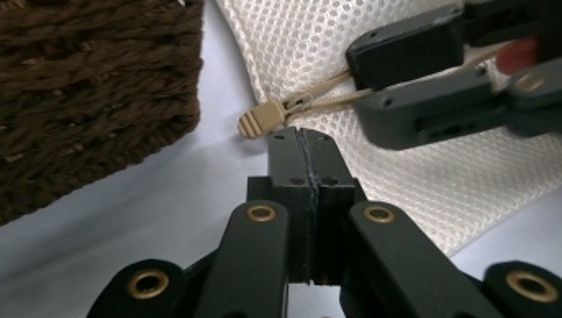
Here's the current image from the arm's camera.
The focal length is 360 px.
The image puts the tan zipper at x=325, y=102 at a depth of 5.1 inches.
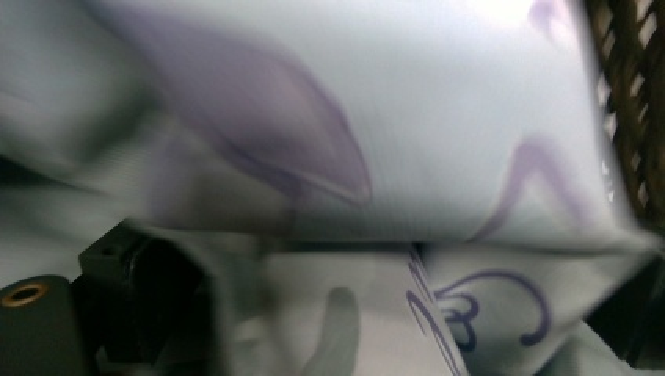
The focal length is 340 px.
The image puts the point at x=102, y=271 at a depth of 2.7 inches.
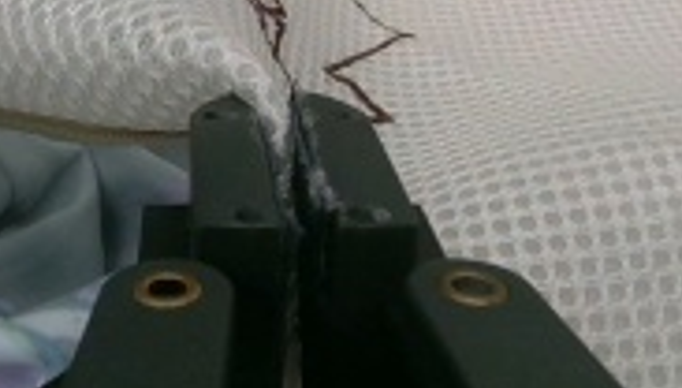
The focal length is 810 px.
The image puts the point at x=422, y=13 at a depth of 9.5 inches.
